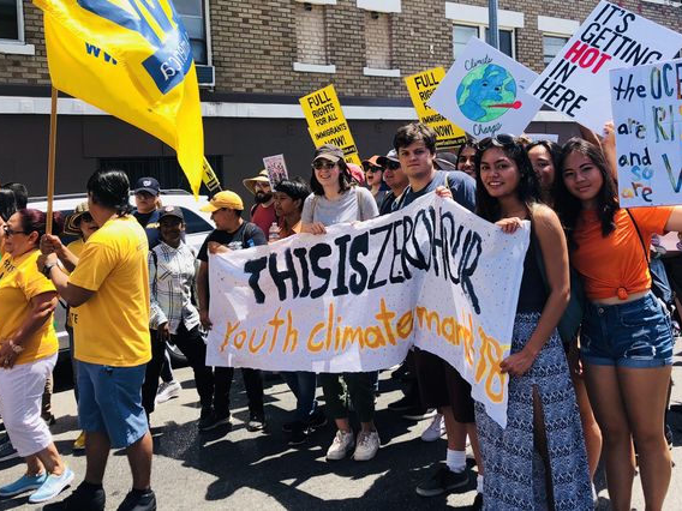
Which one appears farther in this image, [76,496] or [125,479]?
[125,479]

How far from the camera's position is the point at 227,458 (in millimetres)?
4830

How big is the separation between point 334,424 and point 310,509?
4.94ft

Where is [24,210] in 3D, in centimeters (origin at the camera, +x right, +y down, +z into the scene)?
(-193, -27, 434)

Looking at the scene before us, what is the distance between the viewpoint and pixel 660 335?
311cm

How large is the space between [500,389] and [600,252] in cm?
77

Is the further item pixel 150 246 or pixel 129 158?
pixel 129 158

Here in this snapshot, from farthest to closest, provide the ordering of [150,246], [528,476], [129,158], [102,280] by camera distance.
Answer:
[129,158]
[150,246]
[102,280]
[528,476]

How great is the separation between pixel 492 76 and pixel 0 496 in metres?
4.79

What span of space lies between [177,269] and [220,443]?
1369 mm

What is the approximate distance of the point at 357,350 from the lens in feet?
13.8

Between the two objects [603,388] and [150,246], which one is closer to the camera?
[603,388]

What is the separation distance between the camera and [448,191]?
377cm

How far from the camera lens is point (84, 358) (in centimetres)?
380

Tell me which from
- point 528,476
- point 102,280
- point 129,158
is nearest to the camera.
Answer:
point 528,476

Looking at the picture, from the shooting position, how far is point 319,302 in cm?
442

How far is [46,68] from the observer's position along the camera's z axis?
1103 cm

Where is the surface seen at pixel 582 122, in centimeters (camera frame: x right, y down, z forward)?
(144, -79, 419)

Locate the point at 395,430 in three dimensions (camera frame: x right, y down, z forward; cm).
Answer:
(40, 129, 521)

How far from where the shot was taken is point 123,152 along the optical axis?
38.5ft

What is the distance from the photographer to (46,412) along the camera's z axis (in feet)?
18.4

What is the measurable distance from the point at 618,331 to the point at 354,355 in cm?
161

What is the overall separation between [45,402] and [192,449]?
1.37 m
